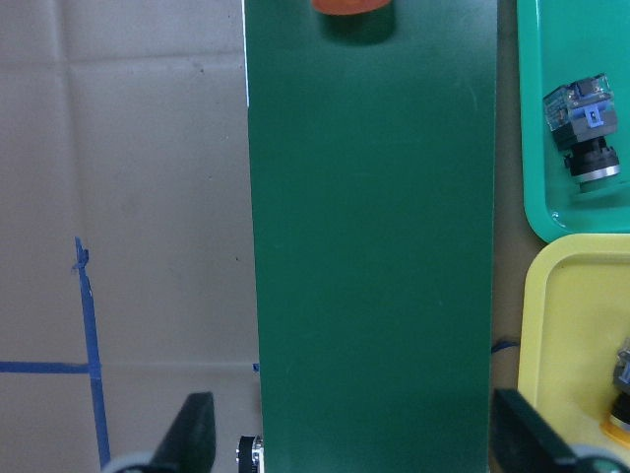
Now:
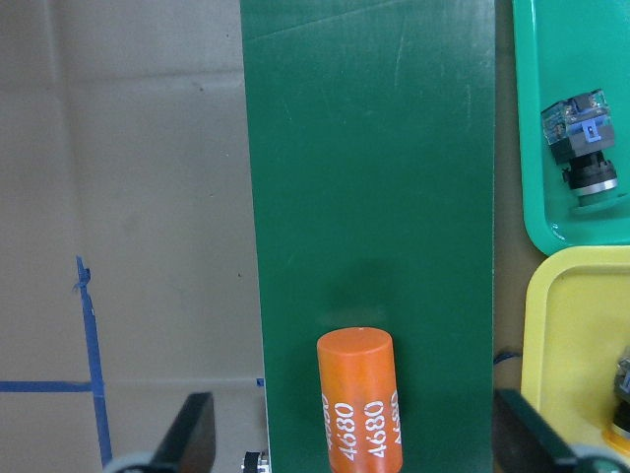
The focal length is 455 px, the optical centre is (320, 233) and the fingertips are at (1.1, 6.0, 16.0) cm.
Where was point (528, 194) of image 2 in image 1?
[528, 181]
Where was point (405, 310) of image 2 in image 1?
[401, 302]
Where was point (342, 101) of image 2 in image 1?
[342, 94]
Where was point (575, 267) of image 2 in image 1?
[575, 255]
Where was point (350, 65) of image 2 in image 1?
[352, 57]
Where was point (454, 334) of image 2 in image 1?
[451, 328]
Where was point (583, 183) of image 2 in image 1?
[584, 169]
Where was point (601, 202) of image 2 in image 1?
[603, 189]
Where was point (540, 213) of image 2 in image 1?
[541, 200]
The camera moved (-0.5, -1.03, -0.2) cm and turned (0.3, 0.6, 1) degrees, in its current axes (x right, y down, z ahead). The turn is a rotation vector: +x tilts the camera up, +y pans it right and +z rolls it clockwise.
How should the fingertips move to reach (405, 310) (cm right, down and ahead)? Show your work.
In image 1: (401, 302)
Lens distortion: small
With the camera's turn undone = (401, 302) rotated by (-0.3, -0.6, -1) degrees = (397, 303)
Disparity in x = 397 − 405 = -8 px, too small to triangulate
Depth by eye ≈ 28.9 cm
Right of the camera = (x − centre x) × depth / focal length = (405 − 320) × 28.9 / 455 = 5.4 cm
Down from the camera = (y − centre y) × depth / focal length = (310 − 233) × 28.9 / 455 = 4.9 cm
From the fingertips = (right, down, depth) − fingertips = (5.4, 4.9, 28.9) − (1.1, 6.0, 16.0) = (4.3, -1.1, 12.9) cm
Would the fingertips close on that exact spot? no
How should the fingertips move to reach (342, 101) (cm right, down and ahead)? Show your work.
In image 1: (342, 94)
Lens distortion: small
With the camera's turn undone = (342, 94) rotated by (-0.3, -0.6, -1) degrees = (335, 96)
Disparity in x = 335 − 342 = -7 px, too small to triangulate
Depth by eye ≈ 27.4 cm
Right of the camera = (x − centre x) × depth / focal length = (342 − 320) × 27.4 / 455 = 1.3 cm
Down from the camera = (y − centre y) × depth / focal length = (101 − 233) × 27.4 / 455 = -7.9 cm
From the fingertips = (right, down, depth) − fingertips = (1.3, -7.9, 27.4) − (1.1, 6.0, 16.0) = (0.2, -13.9, 11.4) cm
Would the fingertips close on that exact spot? no
